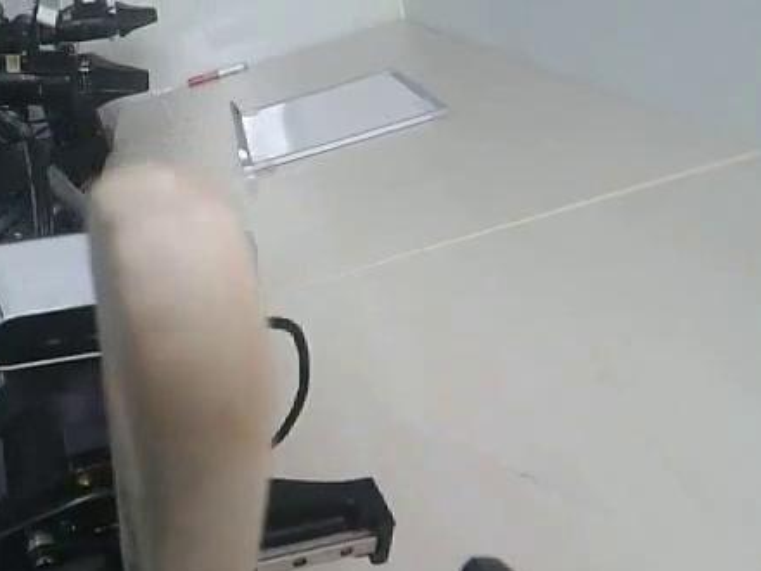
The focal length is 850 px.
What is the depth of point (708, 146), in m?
0.822
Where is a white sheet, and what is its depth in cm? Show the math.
Position in the image: (338, 113)
Endpoints: (237, 139), (430, 96)
Apparent size = √((430 - 237)² + (139 - 96)²) = 198 px
Real size ≈ 31.4 cm
Distance = focal length · real size / apparent size = 850 · 31.4 / 198 = 134.8 cm
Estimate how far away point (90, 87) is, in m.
1.078
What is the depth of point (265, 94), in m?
1.663
